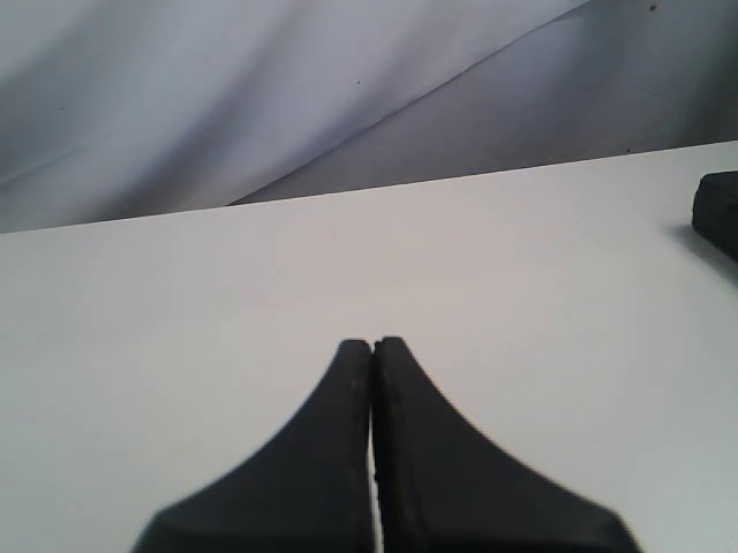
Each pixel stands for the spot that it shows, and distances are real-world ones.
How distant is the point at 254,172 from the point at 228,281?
0.46m

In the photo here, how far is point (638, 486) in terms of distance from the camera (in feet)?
1.04

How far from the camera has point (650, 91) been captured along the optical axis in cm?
103.4

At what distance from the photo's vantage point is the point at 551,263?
52.2 centimetres

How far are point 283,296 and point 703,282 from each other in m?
0.36

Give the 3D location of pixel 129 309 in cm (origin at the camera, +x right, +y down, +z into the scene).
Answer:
(-21.1, 5.2, 50.6)

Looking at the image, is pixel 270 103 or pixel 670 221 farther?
pixel 270 103

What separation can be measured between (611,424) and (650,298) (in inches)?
5.90

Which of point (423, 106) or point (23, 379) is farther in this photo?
point (423, 106)

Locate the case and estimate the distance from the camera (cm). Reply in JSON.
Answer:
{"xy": [721, 212], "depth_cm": 50.2}

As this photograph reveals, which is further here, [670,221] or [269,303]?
[670,221]

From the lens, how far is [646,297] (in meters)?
0.47

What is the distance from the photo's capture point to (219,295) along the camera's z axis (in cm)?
51.5

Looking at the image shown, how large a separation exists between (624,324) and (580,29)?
69.6 centimetres

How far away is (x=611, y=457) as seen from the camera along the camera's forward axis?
0.34 m

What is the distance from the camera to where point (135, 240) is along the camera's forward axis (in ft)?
2.05

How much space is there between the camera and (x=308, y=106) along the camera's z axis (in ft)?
3.04

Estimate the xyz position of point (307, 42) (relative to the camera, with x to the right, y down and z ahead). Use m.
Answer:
(-0.093, -0.323, 0.882)
